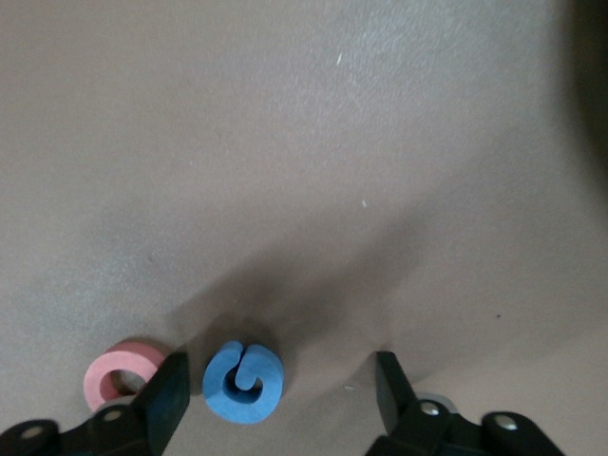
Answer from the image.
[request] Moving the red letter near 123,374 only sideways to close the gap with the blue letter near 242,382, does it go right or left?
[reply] right
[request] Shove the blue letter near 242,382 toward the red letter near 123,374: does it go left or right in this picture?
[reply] left
